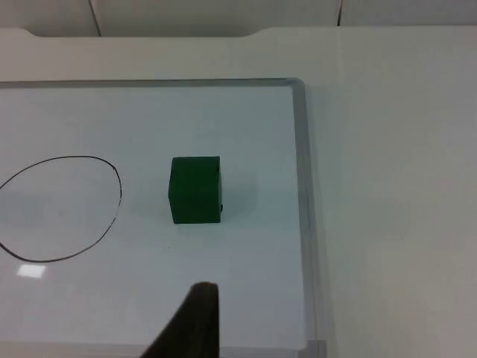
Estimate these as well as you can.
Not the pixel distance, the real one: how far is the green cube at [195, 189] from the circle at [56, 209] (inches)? About 6.6 inches, straight-line.
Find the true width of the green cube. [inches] Something like 2.0 inches.
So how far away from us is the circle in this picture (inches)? 19.5 inches.
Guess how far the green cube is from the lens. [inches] Roughly 17.3 inches from the viewpoint.
